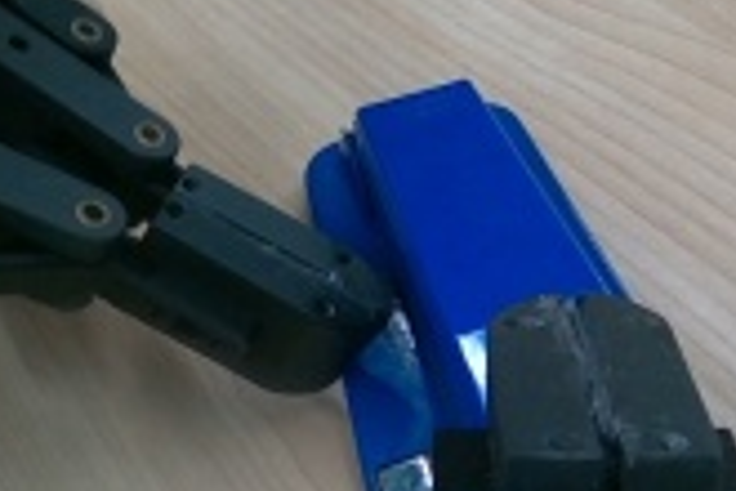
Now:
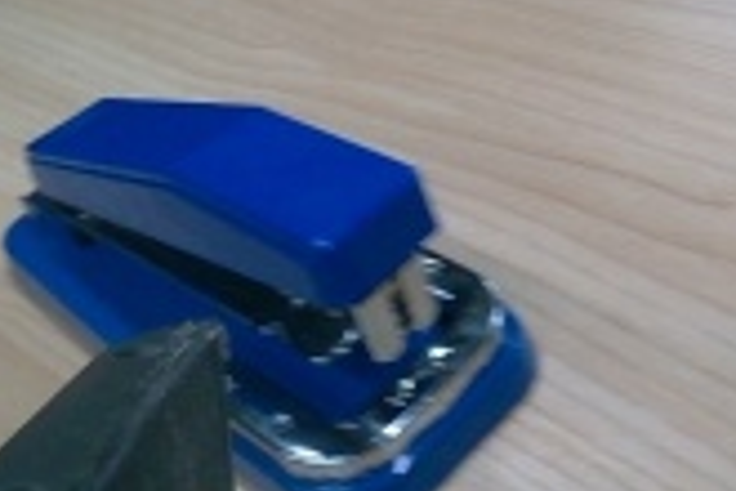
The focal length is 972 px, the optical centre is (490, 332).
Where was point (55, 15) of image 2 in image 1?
out of view
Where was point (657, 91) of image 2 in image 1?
out of view
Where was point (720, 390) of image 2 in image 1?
out of view
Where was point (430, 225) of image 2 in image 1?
moved
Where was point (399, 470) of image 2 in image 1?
out of view
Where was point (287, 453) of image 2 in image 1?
out of view
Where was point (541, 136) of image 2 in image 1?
out of view
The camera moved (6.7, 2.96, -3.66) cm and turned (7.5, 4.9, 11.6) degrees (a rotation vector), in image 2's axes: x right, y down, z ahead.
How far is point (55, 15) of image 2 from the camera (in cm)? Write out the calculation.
In image 1: out of view, so can't triangulate
Depth by eye ≈ 33.9 cm
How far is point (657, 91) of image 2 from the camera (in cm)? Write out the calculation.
In image 1: out of view, so can't triangulate
Depth by eye ≈ 25.0 cm
